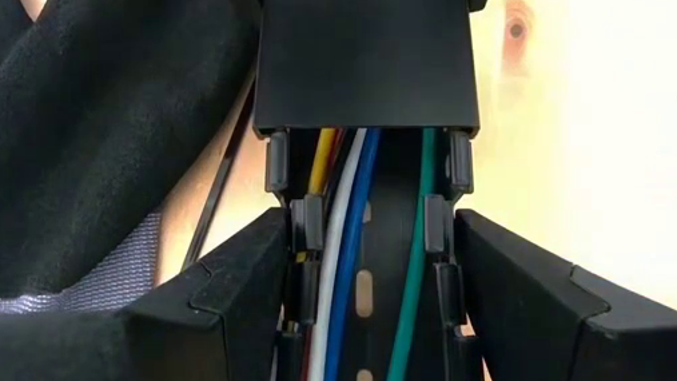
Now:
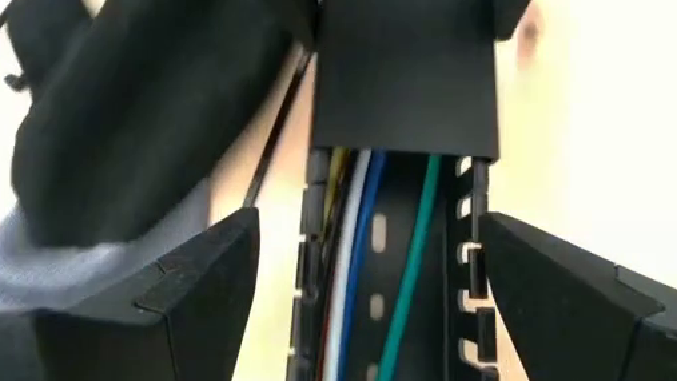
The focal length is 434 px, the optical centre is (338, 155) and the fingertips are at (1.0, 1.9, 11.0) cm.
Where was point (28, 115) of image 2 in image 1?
out of view
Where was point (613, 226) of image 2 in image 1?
[623, 245]
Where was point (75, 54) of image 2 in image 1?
[7, 64]
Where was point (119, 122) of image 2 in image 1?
[59, 143]
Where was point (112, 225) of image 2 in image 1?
[45, 268]
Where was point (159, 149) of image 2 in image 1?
[101, 175]
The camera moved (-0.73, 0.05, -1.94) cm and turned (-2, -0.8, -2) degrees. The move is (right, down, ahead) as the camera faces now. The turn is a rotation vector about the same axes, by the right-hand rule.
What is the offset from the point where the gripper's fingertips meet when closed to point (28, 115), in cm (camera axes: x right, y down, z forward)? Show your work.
Match in image 1: out of view, so can't triangulate
Depth ≈ 15.5 cm
Right of the camera = (x - centre x) × depth / focal length = (28 - 338) × 15.5 / 434 = -11.1 cm
Down from the camera = (y - centre y) × depth / focal length = (115 - 155) × 15.5 / 434 = -1.4 cm
From the fingertips = (right, down, depth) - fingertips = (-11.1, -1.4, 15.5) - (1.0, 1.9, 11.0) = (-12.1, -3.3, 4.5) cm
If I closed now, would that point be between the fingertips? no
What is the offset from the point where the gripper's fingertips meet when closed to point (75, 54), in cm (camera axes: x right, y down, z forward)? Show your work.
Match in image 1: (7, 64)
Lens distortion: small
Without the rotation = (7, 64) rotated by (2, 0.8, 2) degrees = (17, 38)
Shift in x = 17 - 75 = -58 px
Pixels from centre = 17 - 338 = -321 px
Depth = (focal length × move right - pixels from centre × move ahead) / shift = (434 × (-0.73) - (-321) × (-1.94)) / (-58) = (-316.82 - 622.74) / (-58) = -939.56 / (-58) = 16.2 cm
Right of the camera = (x - centre x) × depth / focal length = (75 - 338) × 16.2 / 434 = -9.8 cm
Down from the camera = (y - centre y) × depth / focal length = (54 - 155) × 16.2 / 434 = -3.8 cm
From the fingertips = (right, down, depth) - fingertips = (-9.8, -3.8, 16.2) - (1.0, 1.9, 11.0) = (-10.8, -5.7, 5.2) cm
If I closed now, would that point be between the fingertips? no
